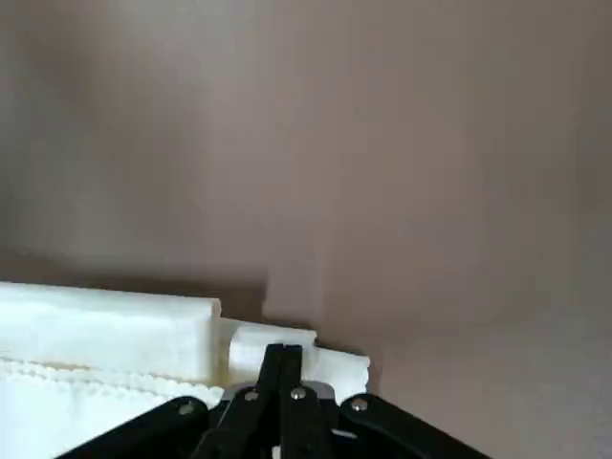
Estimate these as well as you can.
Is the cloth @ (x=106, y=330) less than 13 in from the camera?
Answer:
Yes
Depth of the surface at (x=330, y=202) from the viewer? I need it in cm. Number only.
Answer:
16.6
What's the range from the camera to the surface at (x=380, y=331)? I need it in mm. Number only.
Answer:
159
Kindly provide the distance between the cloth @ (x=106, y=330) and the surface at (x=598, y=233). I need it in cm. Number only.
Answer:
20.7
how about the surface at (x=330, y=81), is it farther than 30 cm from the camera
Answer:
No
